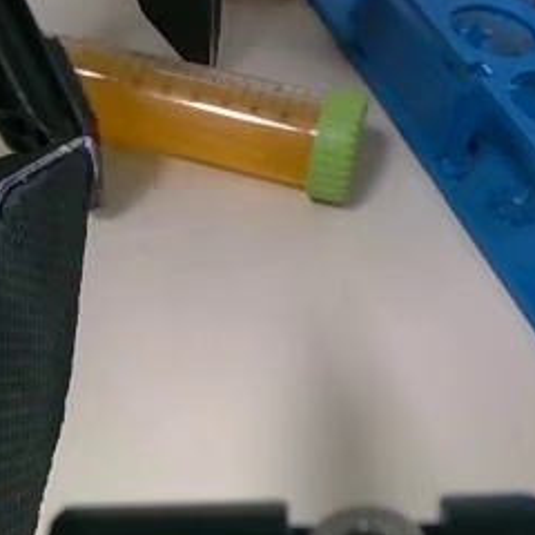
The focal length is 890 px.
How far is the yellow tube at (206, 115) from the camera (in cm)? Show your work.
Actual size ≈ 2.7 cm
Edges: (198, 162), (215, 70)
Size in the image = sqrt((215 - 198)^2 + (162 - 70)^2) = 94 px
Distance = focal length * actual size / size in the image = 890 * 2.7 / 94 = 25.6 cm
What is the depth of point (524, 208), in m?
0.256
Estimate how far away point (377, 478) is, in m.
0.199
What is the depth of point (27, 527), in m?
0.077
